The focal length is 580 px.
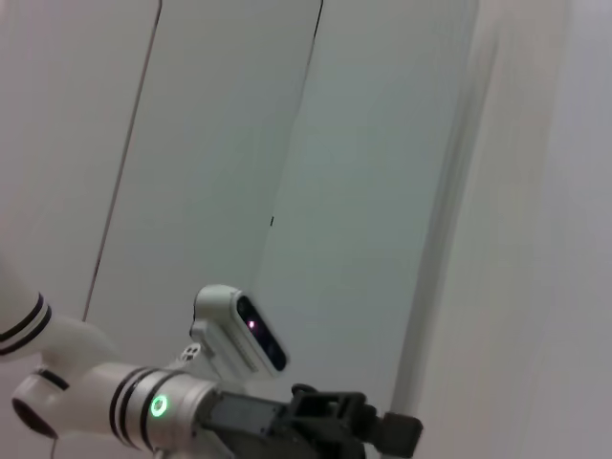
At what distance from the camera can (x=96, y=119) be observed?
147.1cm

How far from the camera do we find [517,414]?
0.755 meters

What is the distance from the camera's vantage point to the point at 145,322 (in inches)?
58.41

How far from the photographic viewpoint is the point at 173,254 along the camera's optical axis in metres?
1.469

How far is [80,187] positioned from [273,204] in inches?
19.47

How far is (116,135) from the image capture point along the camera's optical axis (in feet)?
4.823

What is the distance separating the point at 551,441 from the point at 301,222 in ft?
2.615

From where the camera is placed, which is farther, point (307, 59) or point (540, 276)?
point (307, 59)

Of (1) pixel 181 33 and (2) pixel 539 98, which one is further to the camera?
(1) pixel 181 33

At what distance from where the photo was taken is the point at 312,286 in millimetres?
1345

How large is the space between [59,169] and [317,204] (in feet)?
2.206

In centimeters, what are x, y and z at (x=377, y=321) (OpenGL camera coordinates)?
(14.1, -19.8, -126.5)

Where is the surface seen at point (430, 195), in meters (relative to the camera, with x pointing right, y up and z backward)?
(0.248, 0.075, -1.213)

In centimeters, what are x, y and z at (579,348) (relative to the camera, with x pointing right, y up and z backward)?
(30.2, -13.3, -66.3)

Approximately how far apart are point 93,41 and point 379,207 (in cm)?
83.4

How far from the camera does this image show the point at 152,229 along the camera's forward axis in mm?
1472

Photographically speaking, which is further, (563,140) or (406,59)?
(406,59)

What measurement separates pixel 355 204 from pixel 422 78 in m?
0.304

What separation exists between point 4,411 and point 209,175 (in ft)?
2.602

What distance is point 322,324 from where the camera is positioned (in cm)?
132.6

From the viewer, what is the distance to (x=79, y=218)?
1482 mm
